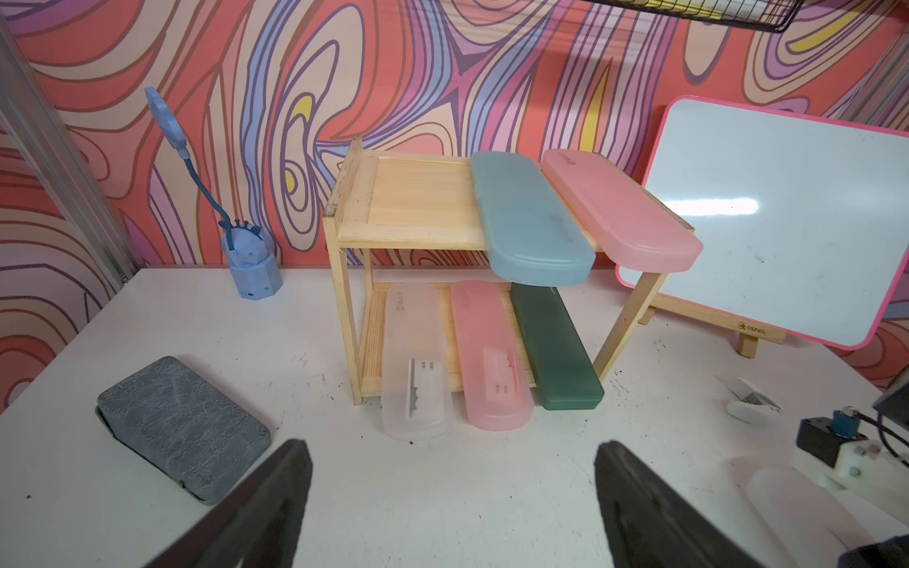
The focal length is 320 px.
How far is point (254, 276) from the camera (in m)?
0.452
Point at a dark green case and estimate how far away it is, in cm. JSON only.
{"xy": [569, 389], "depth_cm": 36.4}
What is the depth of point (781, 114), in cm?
44.9
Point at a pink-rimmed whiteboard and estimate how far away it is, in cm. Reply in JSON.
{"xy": [787, 188], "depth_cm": 45.6}
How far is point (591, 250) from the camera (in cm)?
22.3
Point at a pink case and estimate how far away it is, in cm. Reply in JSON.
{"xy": [497, 391], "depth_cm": 35.9}
